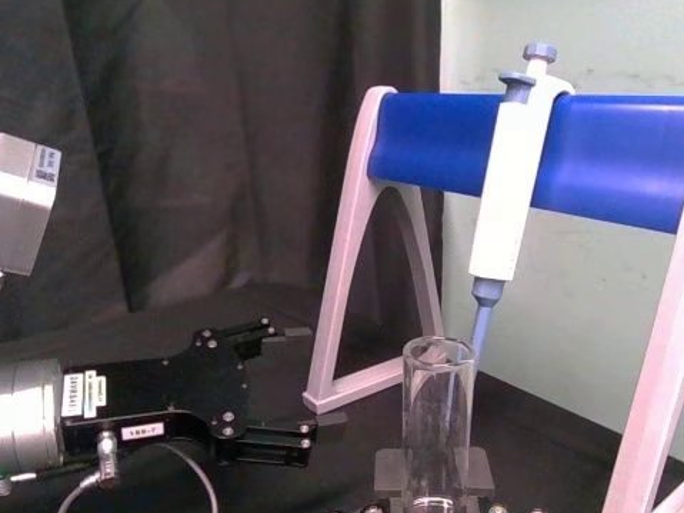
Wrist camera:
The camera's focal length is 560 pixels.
between the spot at (x=380, y=373) and the spot at (x=160, y=27) which is further from camera
A) the spot at (x=380, y=373)
B) the spot at (x=160, y=27)
Answer: B
In terms of distance from the camera, does the spot at (x=82, y=267) exceed the spot at (x=549, y=97)?
A) Yes
B) No
Answer: A
Of the spot at (x=299, y=275) and the spot at (x=160, y=337), which one is farther from the camera?
A) the spot at (x=299, y=275)
B) the spot at (x=160, y=337)
Answer: A
The spot at (x=463, y=73): more than 2000 mm from the lens or not?
A) No
B) Yes
Answer: A
Taking depth into account, what's the distance between the spot at (x=299, y=275) and the spot at (x=380, y=373)?
A) 335 mm
B) 173 mm
Answer: A
